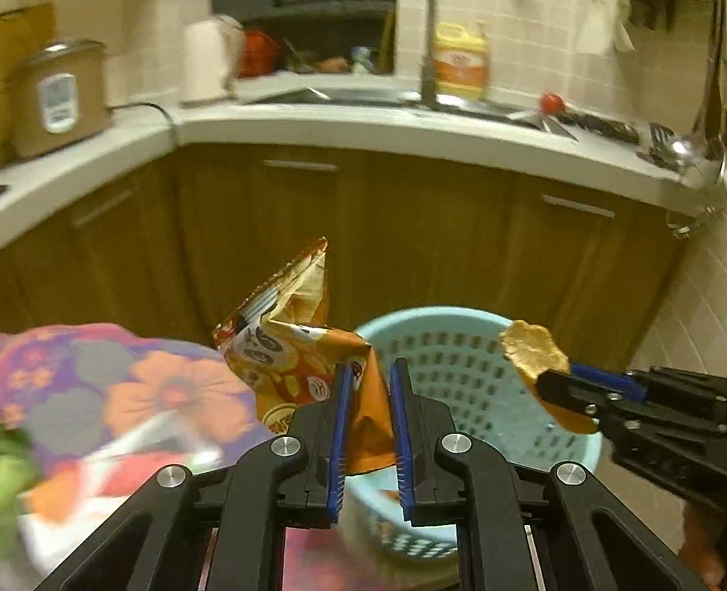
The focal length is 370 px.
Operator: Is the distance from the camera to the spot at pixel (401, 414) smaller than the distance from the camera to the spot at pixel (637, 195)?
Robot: Yes.
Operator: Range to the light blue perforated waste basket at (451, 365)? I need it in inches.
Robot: 17.7 in.
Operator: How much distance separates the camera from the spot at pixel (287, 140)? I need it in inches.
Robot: 23.9 in.
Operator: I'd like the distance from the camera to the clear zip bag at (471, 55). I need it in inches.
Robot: I'd need a view that shows the clear zip bag, and this one doesn't.
